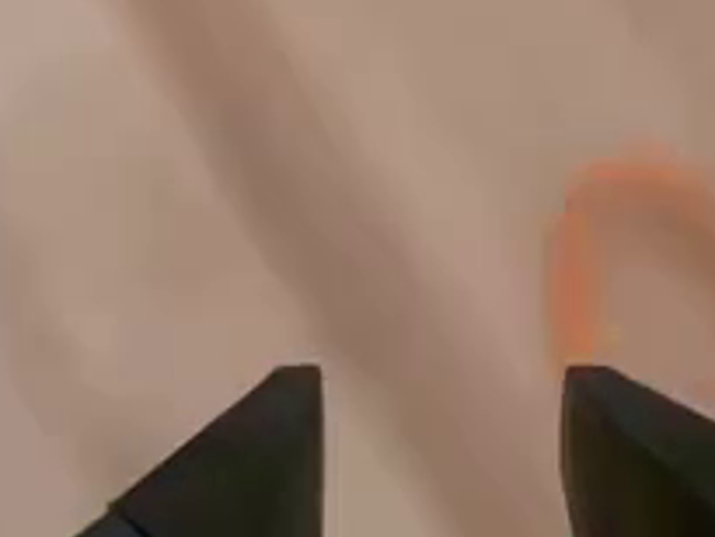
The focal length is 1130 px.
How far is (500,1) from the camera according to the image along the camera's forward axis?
0.789 ft

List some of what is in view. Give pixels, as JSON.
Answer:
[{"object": "orange band", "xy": [674, 280]}]

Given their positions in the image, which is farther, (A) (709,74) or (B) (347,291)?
(A) (709,74)

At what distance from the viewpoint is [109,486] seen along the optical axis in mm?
196

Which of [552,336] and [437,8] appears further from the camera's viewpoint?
[437,8]

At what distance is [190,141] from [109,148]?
1.6 centimetres

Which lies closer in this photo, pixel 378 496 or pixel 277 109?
pixel 378 496

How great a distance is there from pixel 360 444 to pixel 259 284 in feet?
0.116

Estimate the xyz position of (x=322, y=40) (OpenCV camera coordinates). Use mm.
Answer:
(-7, -47, 233)

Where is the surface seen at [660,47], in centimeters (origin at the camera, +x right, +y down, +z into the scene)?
(6.5, -4.7, 24.1)

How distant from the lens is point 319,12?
0.235 m

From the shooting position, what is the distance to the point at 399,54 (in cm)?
23.3

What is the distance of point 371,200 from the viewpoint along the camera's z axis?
0.221m

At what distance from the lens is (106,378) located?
0.203 metres

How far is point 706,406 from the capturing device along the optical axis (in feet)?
0.697

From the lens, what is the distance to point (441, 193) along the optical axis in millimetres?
223

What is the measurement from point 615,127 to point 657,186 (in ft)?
0.050

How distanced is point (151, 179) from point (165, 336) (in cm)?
3.2
